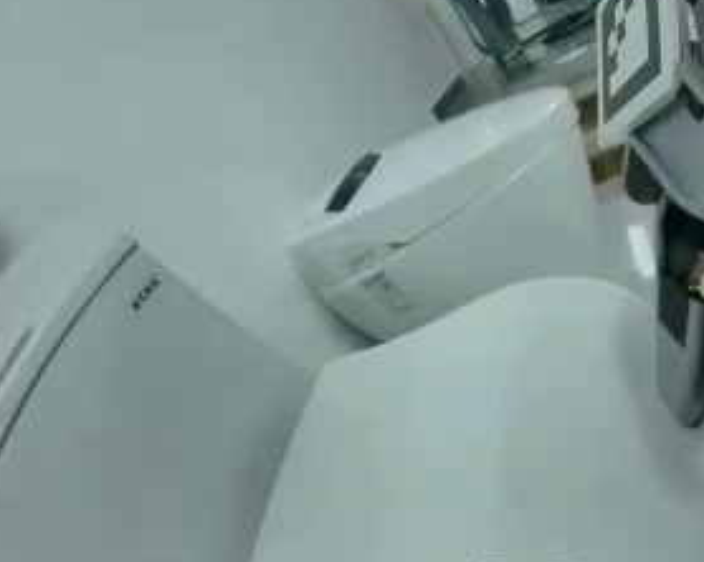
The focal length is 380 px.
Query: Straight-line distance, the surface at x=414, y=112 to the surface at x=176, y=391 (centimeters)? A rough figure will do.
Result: Straight line: 164 cm.
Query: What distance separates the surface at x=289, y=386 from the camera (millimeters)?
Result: Somewhere near 493 mm.
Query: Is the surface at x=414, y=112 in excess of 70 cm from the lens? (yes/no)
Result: yes
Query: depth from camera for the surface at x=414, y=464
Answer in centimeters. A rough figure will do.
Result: 28 cm, roughly.
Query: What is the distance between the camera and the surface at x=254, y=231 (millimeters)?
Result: 922 mm, roughly.
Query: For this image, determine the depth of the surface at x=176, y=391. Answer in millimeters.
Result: It's 411 mm away.
